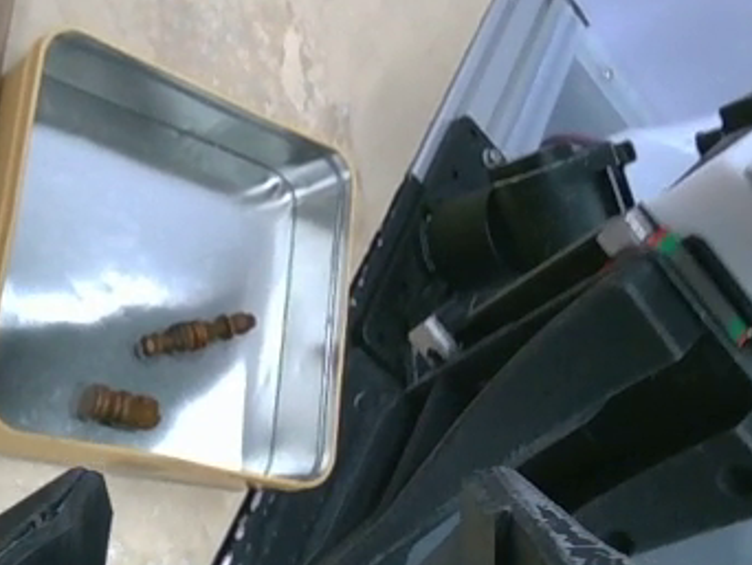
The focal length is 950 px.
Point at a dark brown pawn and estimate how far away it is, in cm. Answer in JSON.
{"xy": [128, 410], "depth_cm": 44.1}
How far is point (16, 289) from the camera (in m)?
0.429
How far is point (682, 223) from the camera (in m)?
0.204
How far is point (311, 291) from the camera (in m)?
0.518
